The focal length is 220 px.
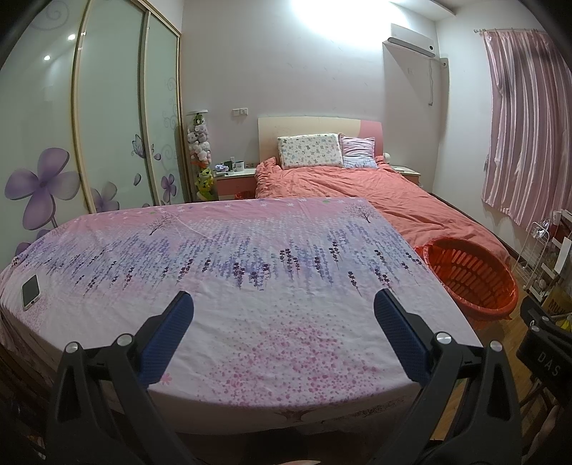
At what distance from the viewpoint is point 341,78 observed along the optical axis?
206.0 centimetres

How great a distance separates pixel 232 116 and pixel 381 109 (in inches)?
72.12

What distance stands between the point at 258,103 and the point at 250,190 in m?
1.021

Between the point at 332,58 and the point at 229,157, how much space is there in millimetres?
1746

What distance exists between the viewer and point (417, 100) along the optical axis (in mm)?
2204

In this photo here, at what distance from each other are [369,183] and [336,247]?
1.534 metres

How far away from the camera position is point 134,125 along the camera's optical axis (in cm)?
122.2

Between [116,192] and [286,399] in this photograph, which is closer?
[286,399]

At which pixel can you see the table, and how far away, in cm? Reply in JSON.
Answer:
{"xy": [250, 250], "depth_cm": 42.6}

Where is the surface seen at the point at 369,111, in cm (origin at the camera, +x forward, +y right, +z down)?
(226.4, 103.8, -151.6)

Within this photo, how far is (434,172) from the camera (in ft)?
8.931

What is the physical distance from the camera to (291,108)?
7.205 ft

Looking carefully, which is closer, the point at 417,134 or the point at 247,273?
the point at 247,273

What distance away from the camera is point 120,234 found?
1.629 feet

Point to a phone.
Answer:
(30,292)

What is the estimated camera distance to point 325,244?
1.452 ft

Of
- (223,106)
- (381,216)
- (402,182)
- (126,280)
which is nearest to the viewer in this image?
(126,280)

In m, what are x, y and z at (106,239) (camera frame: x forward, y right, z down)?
(0.472, -0.505, 0.016)

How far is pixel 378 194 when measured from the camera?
1.537 metres
